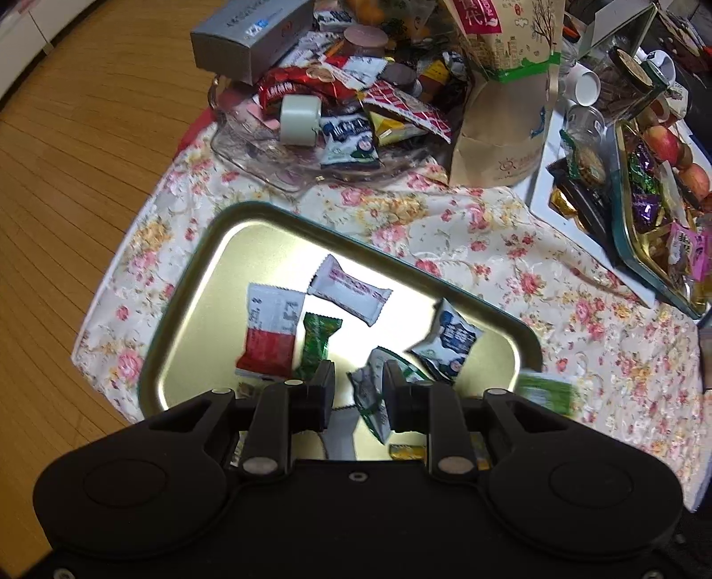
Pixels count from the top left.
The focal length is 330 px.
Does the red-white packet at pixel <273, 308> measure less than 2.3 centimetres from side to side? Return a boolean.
False

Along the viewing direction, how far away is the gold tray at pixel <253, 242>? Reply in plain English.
Close to 26.9 centimetres.

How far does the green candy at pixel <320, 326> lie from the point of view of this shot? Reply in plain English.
Looks like 26.2 centimetres.

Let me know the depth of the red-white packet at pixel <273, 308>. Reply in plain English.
The red-white packet at pixel <273, 308> sits about 25.6 centimetres away.

